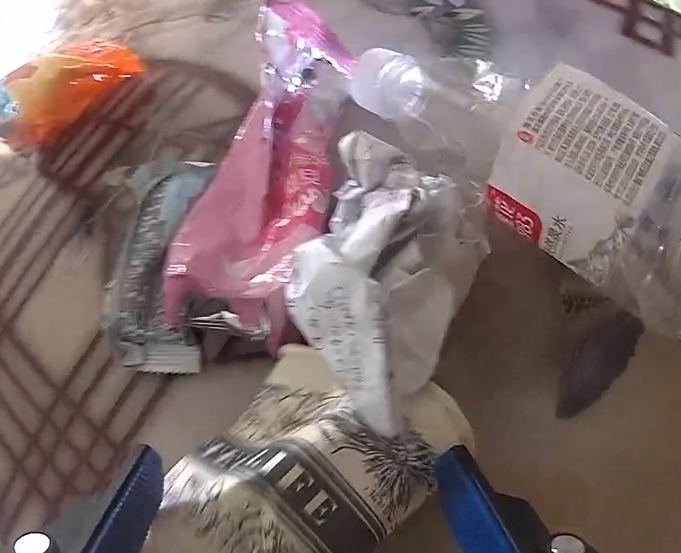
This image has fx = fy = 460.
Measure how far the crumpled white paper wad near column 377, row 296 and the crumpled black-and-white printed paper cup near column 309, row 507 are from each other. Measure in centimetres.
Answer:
About 5.2 cm.
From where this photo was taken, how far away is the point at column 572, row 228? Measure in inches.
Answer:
Maybe 5.4 in.
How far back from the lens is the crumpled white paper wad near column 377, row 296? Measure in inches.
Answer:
The crumpled white paper wad near column 377, row 296 sits about 4.3 in away.
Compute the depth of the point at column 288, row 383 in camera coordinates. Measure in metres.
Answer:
Approximately 0.130 m.
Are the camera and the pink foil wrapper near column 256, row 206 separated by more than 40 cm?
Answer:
No.
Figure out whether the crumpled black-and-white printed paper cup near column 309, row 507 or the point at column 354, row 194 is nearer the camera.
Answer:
The crumpled black-and-white printed paper cup near column 309, row 507 sits closer.
